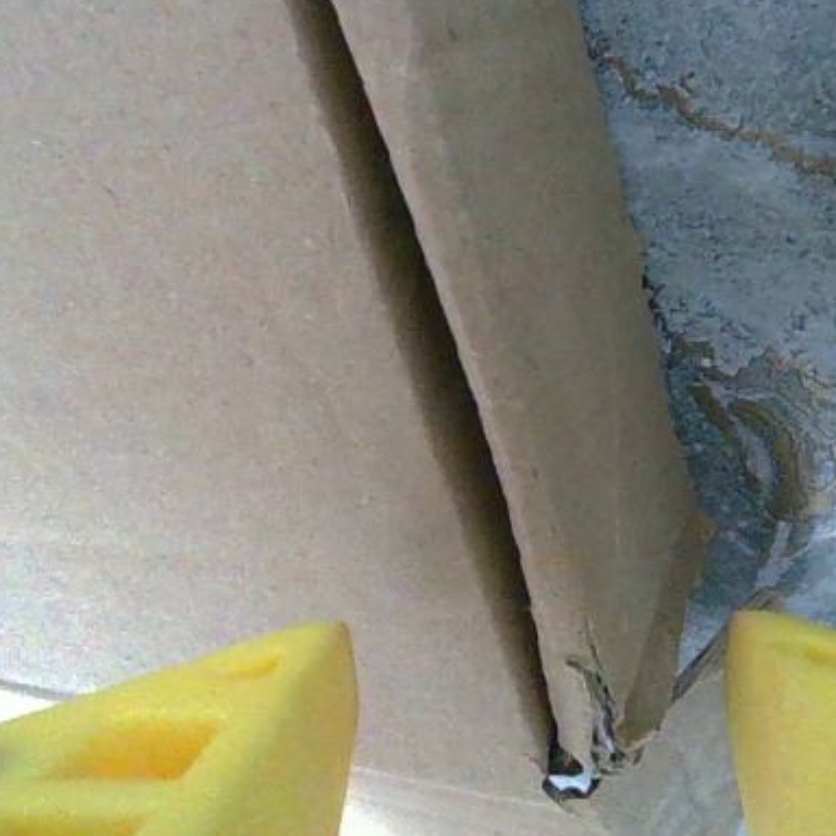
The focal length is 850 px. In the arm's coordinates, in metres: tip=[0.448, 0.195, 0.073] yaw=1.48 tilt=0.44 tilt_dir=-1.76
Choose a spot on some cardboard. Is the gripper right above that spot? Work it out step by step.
Cardboard: at (160, 416)
Spot straight below the gripper: (562, 624)
Offset right in the picture ≈ -0.061 m
Offset up in the picture ≈ 0.013 m
Picture right, in the arm's axes = (cos(yaw), sin(yaw)) = (cos(1.48), sin(1.48)) = (0.091, 0.996)
Picture up, in the arm's axes = (-sin(yaw), cos(yaw)) = (-0.996, 0.091)
Move = offset right × picture right + offset up × picture up = -0.061 × (0.091, 0.996) + 0.013 × (-0.996, 0.091) = (-0.018, -0.060) m
New position = tip + move = (0.448, 0.195) + (-0.018, -0.060) = (0.430, 0.135) m
Length of the move = √((-0.018)² + (-0.060)²) = 0.063 m
Lined up (within 0.02 m)? 0.063 ≥ 0.02, so no
